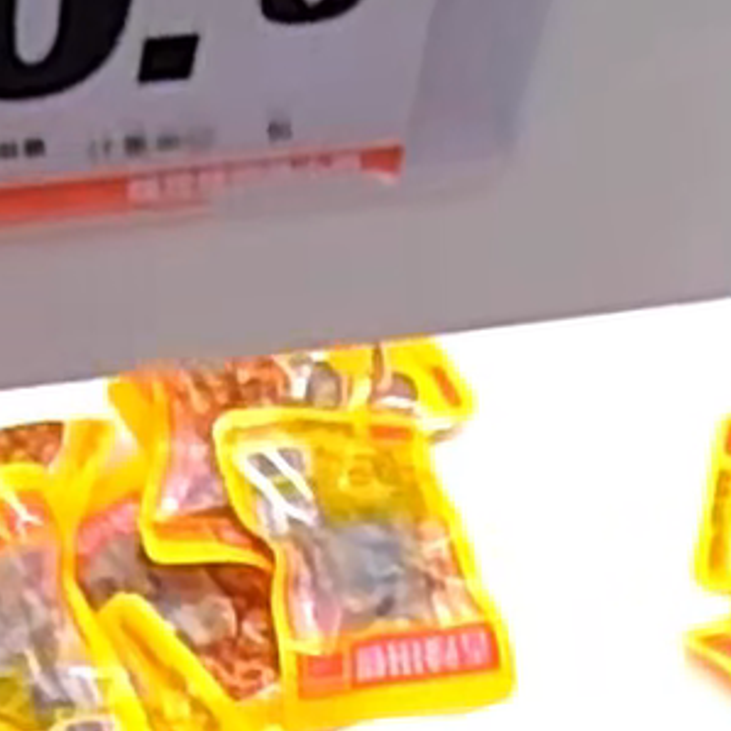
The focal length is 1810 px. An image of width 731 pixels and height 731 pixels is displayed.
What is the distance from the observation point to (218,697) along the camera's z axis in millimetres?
572

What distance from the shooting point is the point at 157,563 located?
1.968 feet

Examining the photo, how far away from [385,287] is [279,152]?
0.03 metres

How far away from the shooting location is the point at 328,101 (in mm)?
208

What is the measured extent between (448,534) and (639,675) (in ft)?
0.27

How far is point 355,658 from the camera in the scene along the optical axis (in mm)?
590

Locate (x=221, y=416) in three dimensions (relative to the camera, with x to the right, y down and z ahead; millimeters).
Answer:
(-50, 18, 630)

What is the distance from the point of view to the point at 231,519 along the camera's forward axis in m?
0.61

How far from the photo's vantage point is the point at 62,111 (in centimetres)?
19.8

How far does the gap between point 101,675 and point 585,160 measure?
14.59 inches

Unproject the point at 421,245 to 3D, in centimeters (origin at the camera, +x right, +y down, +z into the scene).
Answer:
(0.7, -1.5, 22.9)

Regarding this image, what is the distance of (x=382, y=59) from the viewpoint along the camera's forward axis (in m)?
0.20

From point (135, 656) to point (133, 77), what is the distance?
0.40m

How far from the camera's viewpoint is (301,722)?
22.99 inches

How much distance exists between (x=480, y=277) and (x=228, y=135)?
1.68 inches

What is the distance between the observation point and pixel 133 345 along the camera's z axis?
228 millimetres

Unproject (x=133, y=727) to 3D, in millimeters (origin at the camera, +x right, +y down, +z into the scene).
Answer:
(-71, 111, 547)
